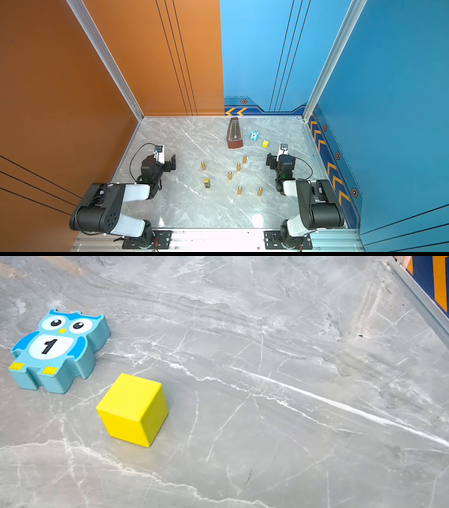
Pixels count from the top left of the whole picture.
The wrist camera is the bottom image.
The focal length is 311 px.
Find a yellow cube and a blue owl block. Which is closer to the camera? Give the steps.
Yellow cube: at (134, 408), depth ≈ 18.6 cm
Blue owl block: at (57, 350), depth ≈ 23.0 cm
Compare the depths: 18.6 < 23.0
Answer: yellow cube
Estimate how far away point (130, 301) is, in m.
0.303
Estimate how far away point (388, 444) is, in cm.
21.0
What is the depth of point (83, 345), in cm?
23.5
